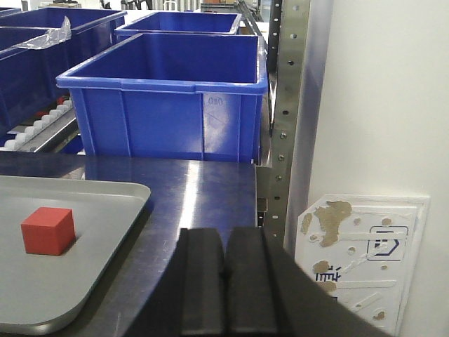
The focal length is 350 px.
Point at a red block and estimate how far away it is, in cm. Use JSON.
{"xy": [48, 230], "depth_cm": 33.7}
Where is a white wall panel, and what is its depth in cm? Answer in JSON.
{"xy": [386, 105], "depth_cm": 76.9}
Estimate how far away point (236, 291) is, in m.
0.082
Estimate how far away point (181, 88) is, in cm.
55.1
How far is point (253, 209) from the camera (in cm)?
45.4
